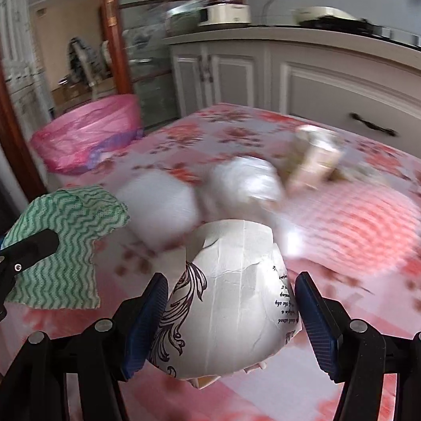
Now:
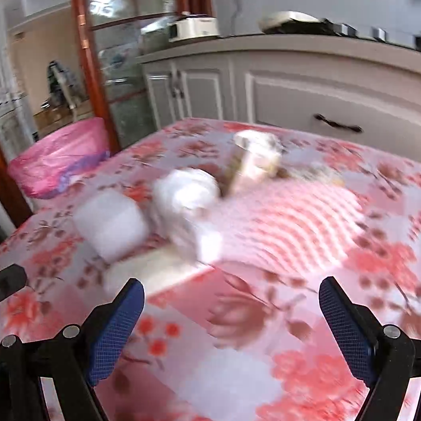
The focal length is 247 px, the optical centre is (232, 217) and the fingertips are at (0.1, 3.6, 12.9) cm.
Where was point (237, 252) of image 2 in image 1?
[309, 249]
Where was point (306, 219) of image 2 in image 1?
[377, 223]
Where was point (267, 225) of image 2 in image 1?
[342, 226]
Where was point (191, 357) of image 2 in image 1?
[252, 354]
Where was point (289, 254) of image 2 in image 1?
[356, 255]
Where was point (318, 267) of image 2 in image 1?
[379, 270]
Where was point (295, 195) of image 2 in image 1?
[368, 199]
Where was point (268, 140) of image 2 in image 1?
[329, 137]
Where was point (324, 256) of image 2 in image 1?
[386, 259]
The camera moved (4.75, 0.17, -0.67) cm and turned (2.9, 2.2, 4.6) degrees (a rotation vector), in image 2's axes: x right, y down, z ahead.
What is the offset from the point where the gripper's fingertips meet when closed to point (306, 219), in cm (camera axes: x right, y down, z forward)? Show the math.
Same point in image 1: (377, 223)
Lens distortion: too large to triangulate
Estimated depth ≈ 16.3 cm
Right of the camera ≈ 5.1 cm
Down from the camera ≈ 0.1 cm
Offset = (right, down, depth) - fingertips = (5.1, 0.1, 16.3) - (0.1, 3.6, 12.9) = (5.0, -3.5, 3.4) cm
Between the fingers? no
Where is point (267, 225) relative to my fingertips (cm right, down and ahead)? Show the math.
Same point in image 1: (342, 226)
Lens distortion: too large to triangulate
Estimated depth ≈ 16.5 cm
Right of the camera = (x - centre x) · depth / focal length = (267 - 232) · 16.5 / 247 = 2.3 cm
Down from the camera = (y - centre y) · depth / focal length = (225 - 217) · 16.5 / 247 = 0.5 cm
Offset = (right, down, depth) - fingertips = (2.3, 0.5, 16.5) - (0.1, 3.6, 12.9) = (2.2, -3.1, 3.6) cm
Between the fingers? no
